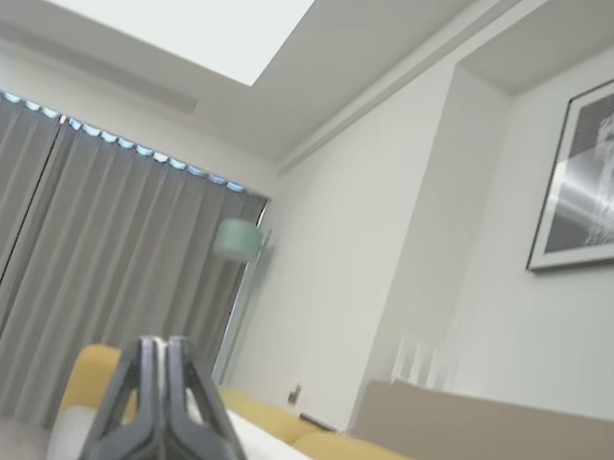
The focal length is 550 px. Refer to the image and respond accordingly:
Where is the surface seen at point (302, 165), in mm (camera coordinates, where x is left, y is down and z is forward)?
(43, -403, 3647)

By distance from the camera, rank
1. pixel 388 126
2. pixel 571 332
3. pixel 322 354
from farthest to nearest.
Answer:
pixel 388 126, pixel 322 354, pixel 571 332

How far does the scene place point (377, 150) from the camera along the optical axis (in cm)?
271.2

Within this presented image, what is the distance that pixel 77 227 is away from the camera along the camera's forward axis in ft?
11.21

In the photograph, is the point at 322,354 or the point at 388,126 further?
the point at 388,126

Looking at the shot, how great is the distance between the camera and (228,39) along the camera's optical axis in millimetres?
2986

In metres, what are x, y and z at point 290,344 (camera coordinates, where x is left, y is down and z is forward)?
(0.075, 0.553, 2.673)

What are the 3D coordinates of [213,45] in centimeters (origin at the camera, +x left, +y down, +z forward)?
(50.1, -98.1, 301.7)

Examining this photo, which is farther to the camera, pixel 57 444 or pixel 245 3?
pixel 245 3

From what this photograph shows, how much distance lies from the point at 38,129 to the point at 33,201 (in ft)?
1.59

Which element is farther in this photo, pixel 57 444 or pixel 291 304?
pixel 291 304

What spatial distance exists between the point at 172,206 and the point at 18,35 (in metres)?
1.45

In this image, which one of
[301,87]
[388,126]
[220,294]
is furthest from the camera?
[220,294]

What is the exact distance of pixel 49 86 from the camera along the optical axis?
3484 millimetres

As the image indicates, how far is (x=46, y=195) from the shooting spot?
11.057 feet

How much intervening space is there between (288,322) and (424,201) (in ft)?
3.19

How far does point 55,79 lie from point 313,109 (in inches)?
67.60

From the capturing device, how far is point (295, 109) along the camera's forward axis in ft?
11.08

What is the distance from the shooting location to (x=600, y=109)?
198.8 cm

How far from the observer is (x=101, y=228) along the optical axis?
3.48m

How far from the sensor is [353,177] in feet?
9.24

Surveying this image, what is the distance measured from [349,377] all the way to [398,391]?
0.919ft

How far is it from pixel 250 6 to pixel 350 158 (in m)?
0.89
